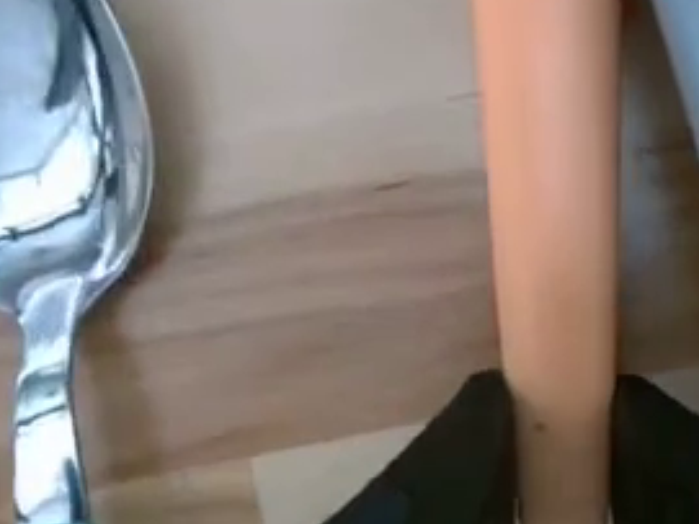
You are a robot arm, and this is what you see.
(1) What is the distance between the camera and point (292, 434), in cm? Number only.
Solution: 12.0
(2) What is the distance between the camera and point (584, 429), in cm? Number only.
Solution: 9.4
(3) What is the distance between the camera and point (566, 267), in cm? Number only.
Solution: 9.1
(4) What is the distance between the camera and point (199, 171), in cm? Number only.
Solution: 12.7
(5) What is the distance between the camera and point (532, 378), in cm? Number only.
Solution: 9.5
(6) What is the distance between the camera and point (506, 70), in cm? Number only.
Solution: 8.9
